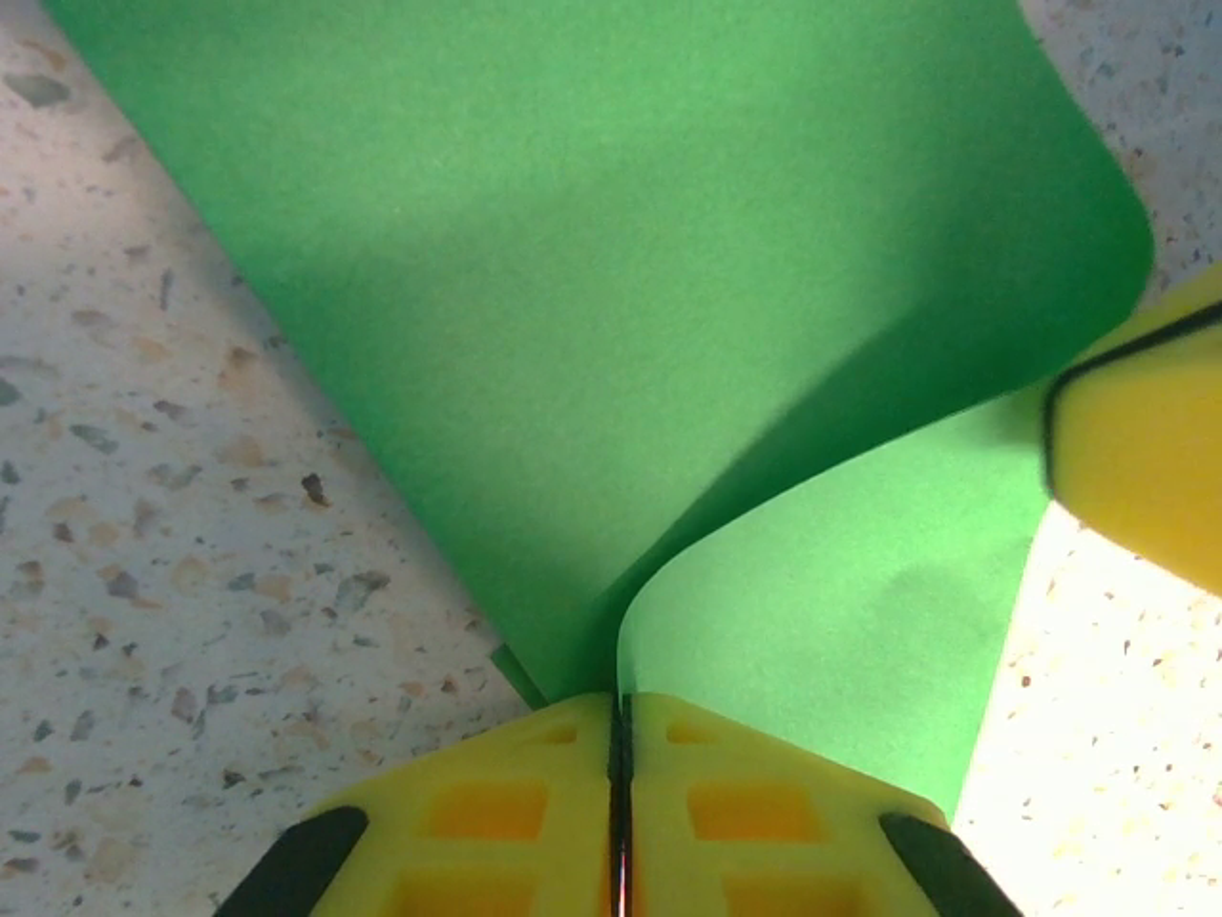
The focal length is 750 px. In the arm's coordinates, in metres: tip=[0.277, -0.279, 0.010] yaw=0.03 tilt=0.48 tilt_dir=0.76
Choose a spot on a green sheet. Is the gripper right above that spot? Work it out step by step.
Green sheet: pixel (621, 266)
Spot straight below the gripper: (618, 727)
Offset right in the picture ~ 0.001 m
Offset up in the picture ~ 0.056 m
Picture right, in the arm's axes = (cos(yaw), sin(yaw)) = (cos(0.03), sin(0.03)) = (1.000, 0.030)
Picture up, in the arm's axes = (-sin(yaw), cos(yaw)) = (-0.030, 1.000)
Move = offset right * picture right + offset up * picture up = 0.001 * (1.000, 0.030) + 0.056 * (-0.030, 1.000) = (-0.001, 0.056) m
Target = tip + move = (0.277, -0.279) + (-0.001, 0.056) = (0.276, -0.223) m
Length of the move = sqrt((-0.001)**2 + 0.056**2) = 0.056 m
Lined up (within 0.02 m)? 0.056 >= 0.02, so no
